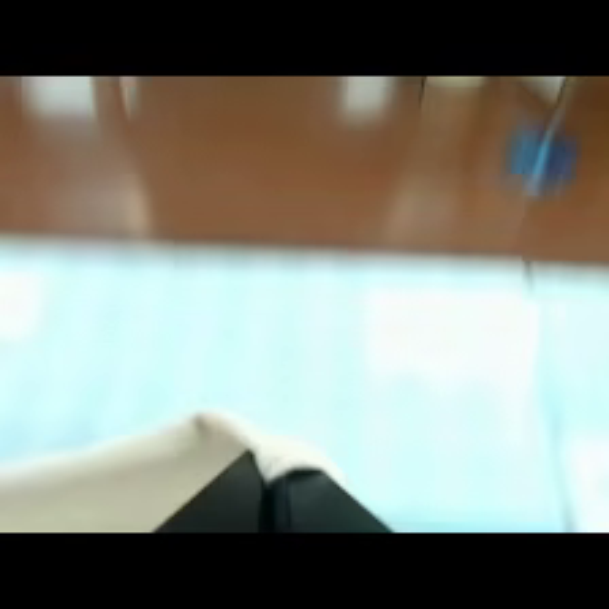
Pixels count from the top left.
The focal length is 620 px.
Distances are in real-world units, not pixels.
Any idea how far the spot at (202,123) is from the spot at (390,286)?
About 37.8 cm apart.
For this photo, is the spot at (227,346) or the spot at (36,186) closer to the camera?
The nearer one is the spot at (227,346).
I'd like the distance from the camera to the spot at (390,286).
Close to 68.6 cm.
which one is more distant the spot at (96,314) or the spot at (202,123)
The spot at (202,123) is farther.
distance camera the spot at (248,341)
Somewhere near 64.5 cm.
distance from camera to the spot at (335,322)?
Estimated at 65.8 cm.
